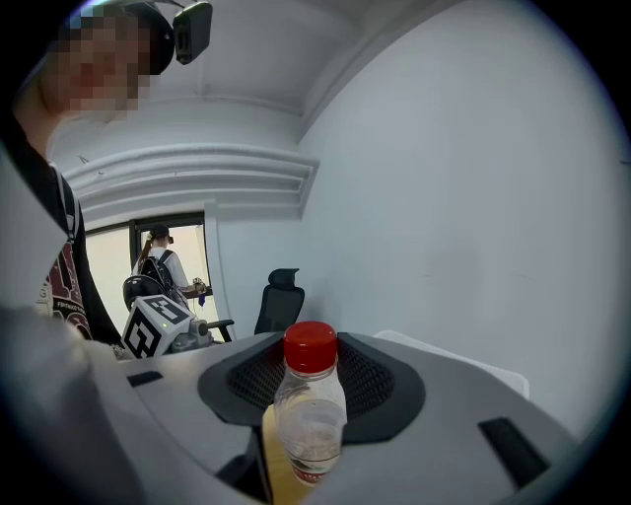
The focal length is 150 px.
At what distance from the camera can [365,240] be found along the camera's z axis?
39.32 inches

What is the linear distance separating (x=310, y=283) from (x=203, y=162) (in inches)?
65.39

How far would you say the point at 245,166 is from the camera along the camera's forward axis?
48.46 inches

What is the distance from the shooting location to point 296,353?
84 mm

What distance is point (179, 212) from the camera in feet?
4.242

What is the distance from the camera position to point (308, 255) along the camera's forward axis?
1725 millimetres

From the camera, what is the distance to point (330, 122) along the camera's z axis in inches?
43.66

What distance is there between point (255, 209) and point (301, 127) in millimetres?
1424

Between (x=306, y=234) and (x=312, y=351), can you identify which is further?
(x=306, y=234)

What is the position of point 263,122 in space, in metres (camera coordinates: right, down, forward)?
(-0.630, -1.754, 1.512)

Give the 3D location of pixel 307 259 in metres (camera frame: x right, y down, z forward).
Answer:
(-0.058, 0.033, 1.747)

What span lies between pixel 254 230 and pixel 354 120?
4.574 ft

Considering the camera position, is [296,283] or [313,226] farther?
[296,283]

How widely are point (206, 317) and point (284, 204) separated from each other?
160.5 cm

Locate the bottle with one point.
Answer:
[309,424]

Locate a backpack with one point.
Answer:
(158, 271)

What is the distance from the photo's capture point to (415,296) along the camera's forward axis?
71.2 centimetres

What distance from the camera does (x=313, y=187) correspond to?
1.493 meters
